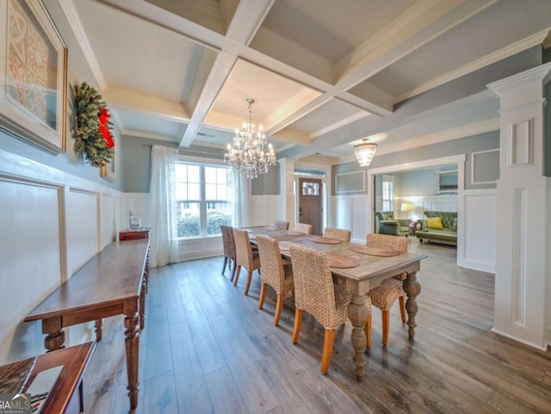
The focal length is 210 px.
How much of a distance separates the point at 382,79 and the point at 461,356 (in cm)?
266

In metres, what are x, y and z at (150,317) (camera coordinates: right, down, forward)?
(-1.34, 1.19, 2.25)

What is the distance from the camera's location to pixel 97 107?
166 centimetres

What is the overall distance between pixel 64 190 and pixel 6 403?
128cm

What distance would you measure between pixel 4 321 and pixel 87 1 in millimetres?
1894

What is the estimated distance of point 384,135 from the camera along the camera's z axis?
3.99 meters

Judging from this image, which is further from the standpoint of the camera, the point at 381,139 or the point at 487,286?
the point at 381,139

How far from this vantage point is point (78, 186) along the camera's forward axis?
5.19 ft

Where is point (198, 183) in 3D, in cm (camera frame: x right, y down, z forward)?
(-171, -52, 460)

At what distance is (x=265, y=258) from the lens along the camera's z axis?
2.23 metres

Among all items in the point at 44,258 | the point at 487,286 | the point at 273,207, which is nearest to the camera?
the point at 44,258

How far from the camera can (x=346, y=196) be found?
6014 millimetres

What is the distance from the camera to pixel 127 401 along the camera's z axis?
131 centimetres

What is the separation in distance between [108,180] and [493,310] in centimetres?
477

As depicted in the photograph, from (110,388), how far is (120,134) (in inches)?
149

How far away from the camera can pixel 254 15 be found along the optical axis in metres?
1.29

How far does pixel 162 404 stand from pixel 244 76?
9.07 ft

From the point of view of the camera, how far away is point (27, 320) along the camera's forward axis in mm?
931

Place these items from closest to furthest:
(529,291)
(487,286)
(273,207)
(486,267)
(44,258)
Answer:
(44,258)
(529,291)
(487,286)
(486,267)
(273,207)

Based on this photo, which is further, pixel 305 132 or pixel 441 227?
pixel 441 227

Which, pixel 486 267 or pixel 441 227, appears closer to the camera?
pixel 486 267

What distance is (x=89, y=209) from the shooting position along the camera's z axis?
6.11 ft

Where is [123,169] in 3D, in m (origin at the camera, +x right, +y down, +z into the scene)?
(-2.81, -0.70, 3.87)
